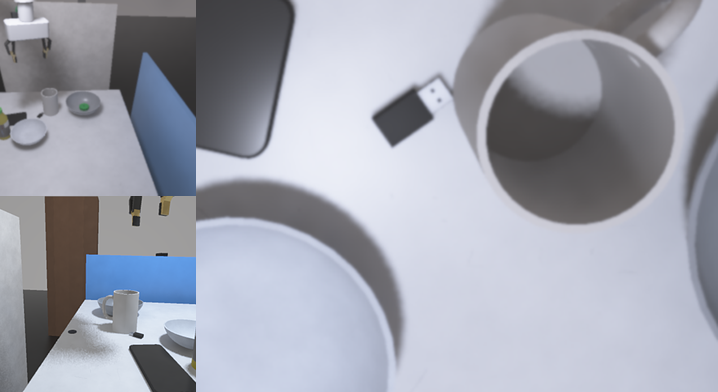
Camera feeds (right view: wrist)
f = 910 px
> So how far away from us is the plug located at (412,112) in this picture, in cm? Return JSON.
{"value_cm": 40.6}
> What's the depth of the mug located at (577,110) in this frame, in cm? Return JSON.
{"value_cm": 41.7}
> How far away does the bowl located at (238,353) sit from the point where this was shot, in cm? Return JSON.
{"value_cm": 43.3}
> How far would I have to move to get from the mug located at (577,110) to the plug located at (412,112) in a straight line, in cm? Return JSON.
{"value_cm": 7.5}
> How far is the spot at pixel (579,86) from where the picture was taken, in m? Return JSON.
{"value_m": 0.414}
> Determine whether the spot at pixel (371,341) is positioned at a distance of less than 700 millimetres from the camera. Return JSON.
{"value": true}
